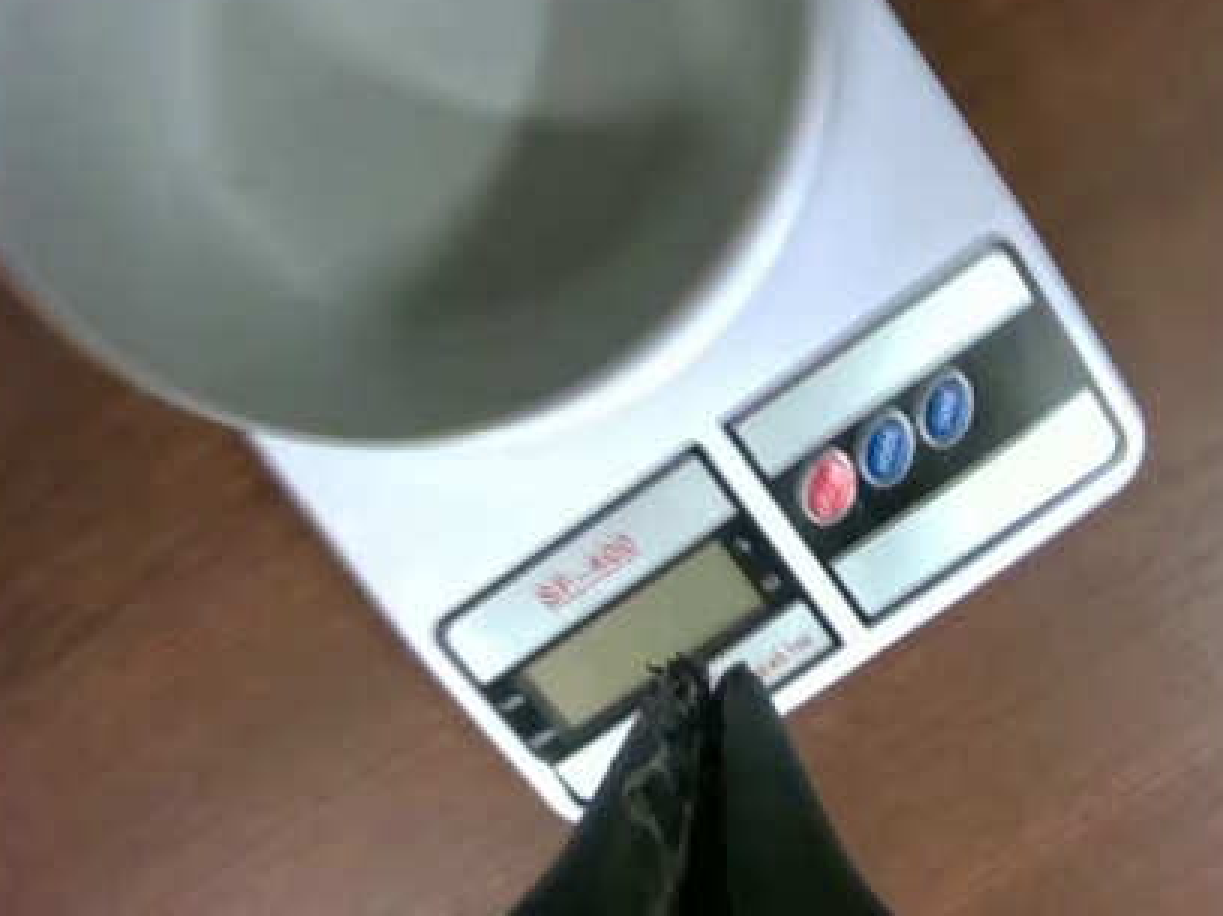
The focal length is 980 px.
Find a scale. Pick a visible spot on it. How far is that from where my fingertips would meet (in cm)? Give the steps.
Where the fingertips would meet: pixel (720, 722), depth ≈ 9.5 cm
Scale: pixel (890, 433), depth ≈ 20.2 cm
Forward = object depth - fingertip depth = 20.2 - 9.5 = 10.7 cm
Right of the fingertips ≈ 3.4 cm
Down from the fingertips ≈ -2.2 cm
Total distance = √(forward² + right² + down²) = √(10.7² + 3.4² + (-2.2)²) = 11.4 cm
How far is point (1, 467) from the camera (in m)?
0.219
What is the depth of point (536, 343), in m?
0.155
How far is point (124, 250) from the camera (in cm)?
14.5
